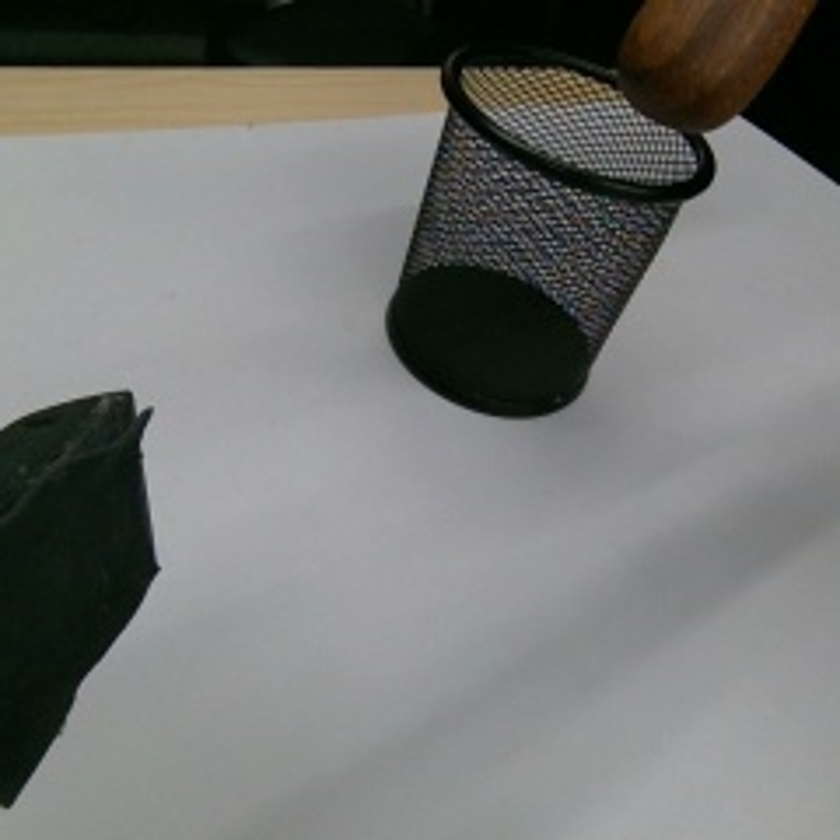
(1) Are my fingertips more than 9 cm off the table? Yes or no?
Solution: yes
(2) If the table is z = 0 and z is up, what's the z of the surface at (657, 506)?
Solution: 0.0 cm
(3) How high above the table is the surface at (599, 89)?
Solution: 9.4 cm
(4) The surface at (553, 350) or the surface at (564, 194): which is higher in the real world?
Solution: the surface at (564, 194)
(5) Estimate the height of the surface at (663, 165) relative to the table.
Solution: 8.6 cm
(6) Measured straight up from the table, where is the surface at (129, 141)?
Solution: 0.0 cm
